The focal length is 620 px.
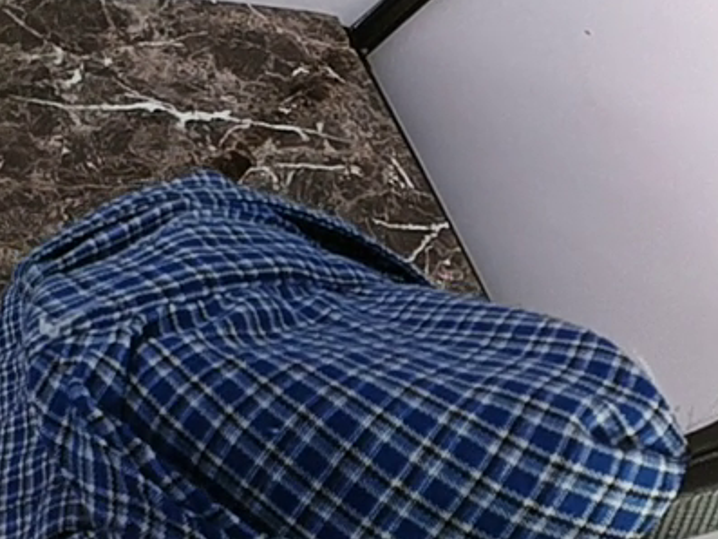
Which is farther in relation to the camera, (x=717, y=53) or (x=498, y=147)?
(x=498, y=147)

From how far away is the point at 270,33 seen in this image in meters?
0.62

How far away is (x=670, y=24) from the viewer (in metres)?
0.54

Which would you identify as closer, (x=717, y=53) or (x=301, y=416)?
(x=301, y=416)

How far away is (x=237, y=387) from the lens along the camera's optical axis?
0.303 ft

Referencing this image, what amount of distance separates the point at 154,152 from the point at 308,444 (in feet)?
1.36

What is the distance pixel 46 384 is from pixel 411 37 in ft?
2.39

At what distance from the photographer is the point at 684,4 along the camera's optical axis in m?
0.52

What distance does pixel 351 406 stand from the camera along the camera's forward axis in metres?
0.09

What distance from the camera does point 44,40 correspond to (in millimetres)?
428

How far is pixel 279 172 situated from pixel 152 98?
12.9 centimetres

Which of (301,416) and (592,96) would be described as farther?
(592,96)

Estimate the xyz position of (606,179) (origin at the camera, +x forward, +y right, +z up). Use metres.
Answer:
(0.610, 0.257, 0.096)

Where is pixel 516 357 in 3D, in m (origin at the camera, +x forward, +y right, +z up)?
(0.101, 0.026, -0.015)

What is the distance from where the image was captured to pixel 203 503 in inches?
3.43

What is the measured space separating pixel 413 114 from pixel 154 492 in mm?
714

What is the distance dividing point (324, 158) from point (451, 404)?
1.696ft

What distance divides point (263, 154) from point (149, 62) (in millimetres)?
130

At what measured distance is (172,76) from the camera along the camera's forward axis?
50.4cm

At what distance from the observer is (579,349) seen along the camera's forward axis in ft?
0.33

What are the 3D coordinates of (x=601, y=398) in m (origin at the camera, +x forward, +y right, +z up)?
(0.089, 0.037, -0.020)

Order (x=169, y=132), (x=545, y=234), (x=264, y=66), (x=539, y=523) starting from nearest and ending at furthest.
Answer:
1. (x=539, y=523)
2. (x=169, y=132)
3. (x=264, y=66)
4. (x=545, y=234)

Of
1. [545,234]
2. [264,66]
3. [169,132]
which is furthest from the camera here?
[545,234]
